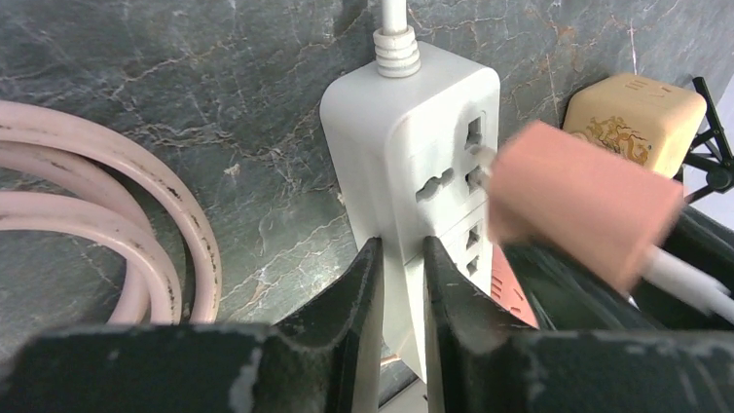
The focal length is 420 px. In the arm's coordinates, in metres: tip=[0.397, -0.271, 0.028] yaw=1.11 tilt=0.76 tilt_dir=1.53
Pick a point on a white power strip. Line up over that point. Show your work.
White power strip: pixel (404, 124)
Spot straight below the gripper: (362, 213)
Gap right in the image ≈ -0.007 m (as if seen from straight overhead; perspective puts the point's pixel right of the landing spot)
Gap up in the image ≈ 0.051 m
Image right, in the arm's axes = (cos(yaw), sin(yaw)) = (cos(1.11), sin(1.11)) = (0.445, 0.896)
Image up, in the arm's axes = (-sin(yaw), cos(yaw)) = (-0.896, 0.445)
Move = gap right × image right + gap up × image up = -0.007 × (0.445, 0.896) + 0.051 × (-0.896, 0.445) = (-0.049, 0.016) m
Goal = tip + move = (0.397, -0.271) + (-0.049, 0.016) = (0.348, -0.255) m
Length of the move = √((-0.049)² + 0.016²) = 0.052 m
Lined up already (within 0.02 m)? 0.052 ≥ 0.02, so no
